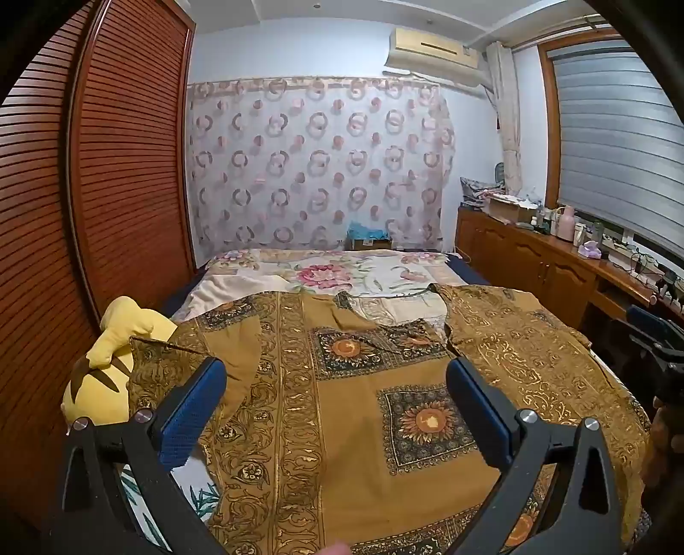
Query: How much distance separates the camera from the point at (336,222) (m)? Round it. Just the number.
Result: 2.15
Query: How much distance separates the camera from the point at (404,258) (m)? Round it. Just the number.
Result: 1.48
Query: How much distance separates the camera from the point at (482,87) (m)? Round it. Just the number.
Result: 1.65
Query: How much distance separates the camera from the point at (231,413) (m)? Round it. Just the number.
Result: 0.22
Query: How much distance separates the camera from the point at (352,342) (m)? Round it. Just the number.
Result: 0.35
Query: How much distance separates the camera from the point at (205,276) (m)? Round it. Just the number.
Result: 1.15
